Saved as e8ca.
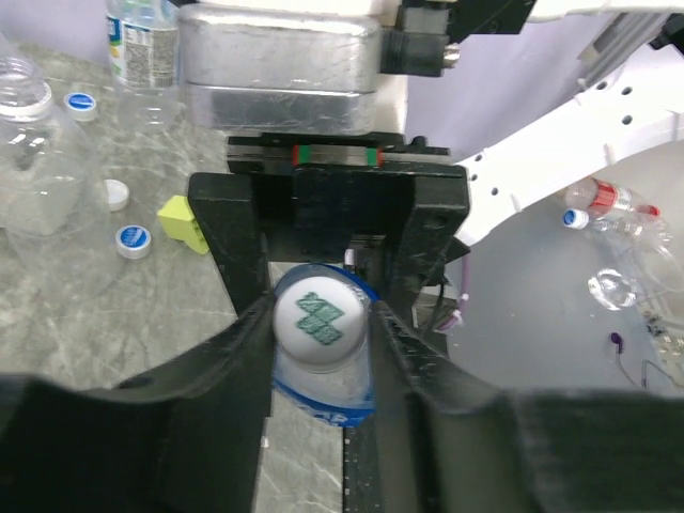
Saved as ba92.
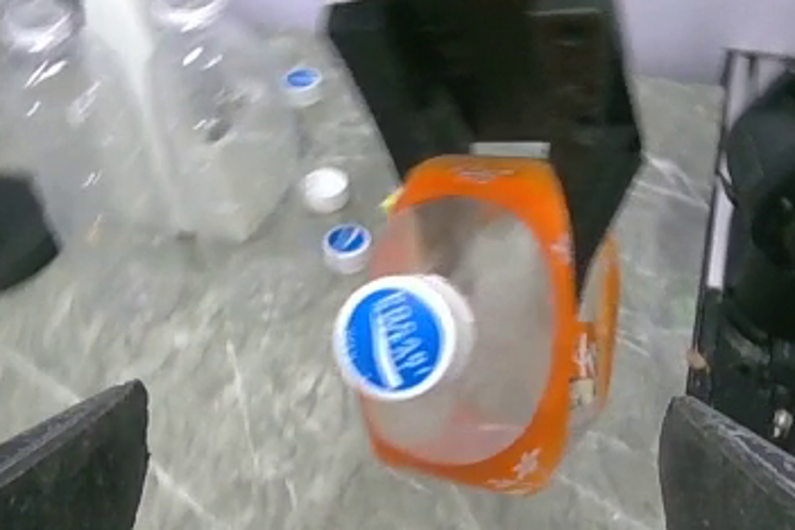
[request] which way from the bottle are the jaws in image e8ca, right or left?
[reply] right
